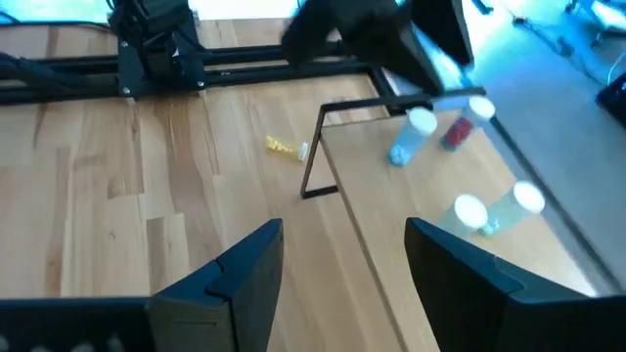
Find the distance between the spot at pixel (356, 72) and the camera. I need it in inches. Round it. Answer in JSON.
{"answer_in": 24}
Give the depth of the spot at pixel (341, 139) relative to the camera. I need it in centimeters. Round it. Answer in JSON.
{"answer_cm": 33}
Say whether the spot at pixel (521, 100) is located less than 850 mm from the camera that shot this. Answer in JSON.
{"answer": false}
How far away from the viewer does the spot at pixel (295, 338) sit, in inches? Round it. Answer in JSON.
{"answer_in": 14}
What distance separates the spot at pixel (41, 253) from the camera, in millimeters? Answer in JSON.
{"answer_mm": 355}
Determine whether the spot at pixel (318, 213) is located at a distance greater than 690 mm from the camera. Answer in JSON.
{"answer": false}
